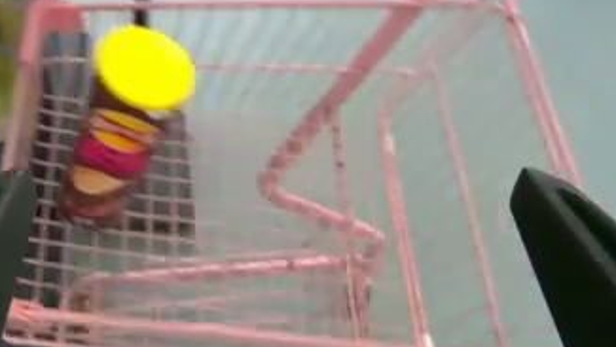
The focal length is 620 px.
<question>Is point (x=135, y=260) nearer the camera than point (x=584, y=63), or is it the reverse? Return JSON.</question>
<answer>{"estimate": "point (x=135, y=260)"}</answer>
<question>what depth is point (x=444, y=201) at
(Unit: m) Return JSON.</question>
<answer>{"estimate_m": 1.49}</answer>
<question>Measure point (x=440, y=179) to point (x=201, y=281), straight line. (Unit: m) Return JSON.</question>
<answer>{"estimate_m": 0.64}</answer>
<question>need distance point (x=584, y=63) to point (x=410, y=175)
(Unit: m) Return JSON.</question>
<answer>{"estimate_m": 0.74}</answer>
